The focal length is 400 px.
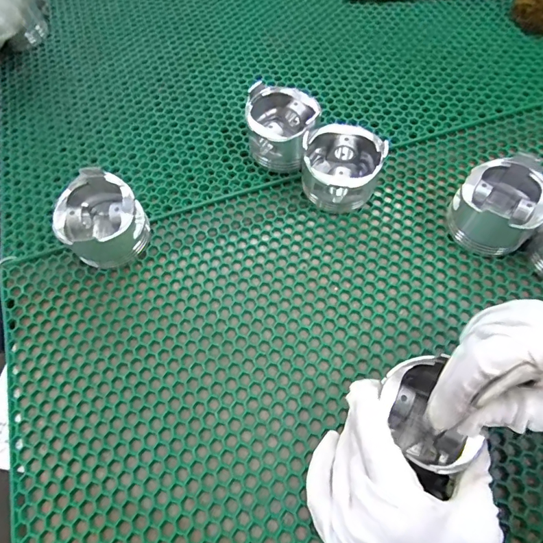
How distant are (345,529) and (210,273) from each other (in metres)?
0.23

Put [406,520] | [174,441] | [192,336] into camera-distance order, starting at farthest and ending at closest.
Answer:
[192,336], [174,441], [406,520]

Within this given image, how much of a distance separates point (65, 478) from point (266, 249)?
24.5 centimetres

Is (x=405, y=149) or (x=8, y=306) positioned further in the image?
(x=405, y=149)

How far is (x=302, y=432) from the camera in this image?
0.993 feet

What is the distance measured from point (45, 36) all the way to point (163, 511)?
23.78 inches

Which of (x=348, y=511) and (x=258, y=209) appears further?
(x=258, y=209)

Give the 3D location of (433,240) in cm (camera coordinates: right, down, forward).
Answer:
(15.2, -2.8, 37.4)

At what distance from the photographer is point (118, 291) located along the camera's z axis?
1.204 feet

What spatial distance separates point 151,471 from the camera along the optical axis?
11.60 inches

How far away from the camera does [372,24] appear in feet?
1.70

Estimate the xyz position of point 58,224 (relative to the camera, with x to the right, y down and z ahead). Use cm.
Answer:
(-18.1, -4.0, 34.2)

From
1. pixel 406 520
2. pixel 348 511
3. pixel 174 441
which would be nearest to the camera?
pixel 406 520

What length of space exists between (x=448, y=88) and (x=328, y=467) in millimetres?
423

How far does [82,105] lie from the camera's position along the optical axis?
1.570ft

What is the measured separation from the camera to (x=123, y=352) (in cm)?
34.0

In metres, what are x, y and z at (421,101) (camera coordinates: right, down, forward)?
(0.168, -0.191, 0.450)

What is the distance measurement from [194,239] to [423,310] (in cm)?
22.0

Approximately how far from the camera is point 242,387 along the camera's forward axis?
0.32 meters

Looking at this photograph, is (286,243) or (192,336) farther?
(286,243)

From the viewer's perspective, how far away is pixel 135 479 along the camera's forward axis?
29.3 cm

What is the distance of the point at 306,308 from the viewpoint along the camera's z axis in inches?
13.78

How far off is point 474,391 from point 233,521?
0.609 feet
